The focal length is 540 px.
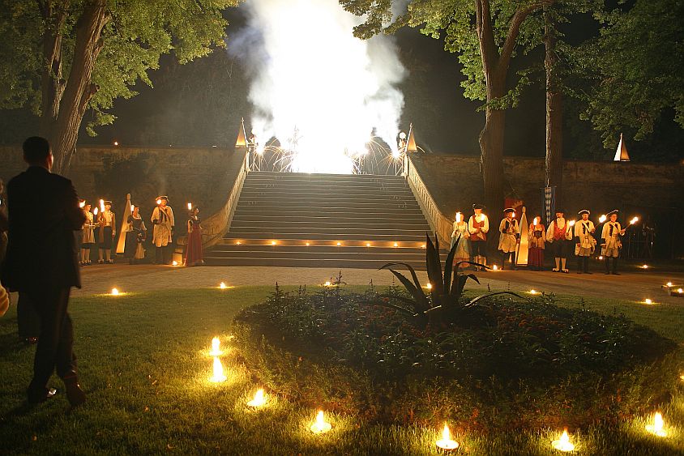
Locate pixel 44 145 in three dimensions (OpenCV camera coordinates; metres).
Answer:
(-2.50, -0.70, 4.57)

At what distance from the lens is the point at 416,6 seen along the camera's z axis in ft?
68.6

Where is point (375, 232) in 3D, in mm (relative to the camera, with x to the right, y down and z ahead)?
(1270, 153, 20500)

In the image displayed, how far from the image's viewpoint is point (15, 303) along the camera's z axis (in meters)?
9.42

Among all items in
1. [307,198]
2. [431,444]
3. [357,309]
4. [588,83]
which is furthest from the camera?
[588,83]

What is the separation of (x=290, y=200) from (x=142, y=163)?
7.60 metres

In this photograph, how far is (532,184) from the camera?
2609 cm

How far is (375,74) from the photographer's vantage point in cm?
3850

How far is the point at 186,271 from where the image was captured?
1535cm

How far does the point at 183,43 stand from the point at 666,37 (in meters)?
17.8

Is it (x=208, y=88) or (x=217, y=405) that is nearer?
(x=217, y=405)

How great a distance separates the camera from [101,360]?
5.85 m

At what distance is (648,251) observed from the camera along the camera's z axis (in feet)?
76.6

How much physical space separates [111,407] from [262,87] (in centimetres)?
3514

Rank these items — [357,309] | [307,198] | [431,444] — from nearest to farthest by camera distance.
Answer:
1. [431,444]
2. [357,309]
3. [307,198]

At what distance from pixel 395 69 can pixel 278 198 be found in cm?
1971

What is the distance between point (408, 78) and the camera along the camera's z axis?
38781 mm

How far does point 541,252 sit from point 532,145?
25176 millimetres

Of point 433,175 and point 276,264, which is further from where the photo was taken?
point 433,175

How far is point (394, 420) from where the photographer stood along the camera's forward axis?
4.28m

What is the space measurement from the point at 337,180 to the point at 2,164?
1543cm

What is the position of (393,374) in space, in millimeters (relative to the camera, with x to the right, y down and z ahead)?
(413, 1178, 4359)

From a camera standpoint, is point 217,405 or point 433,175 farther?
point 433,175
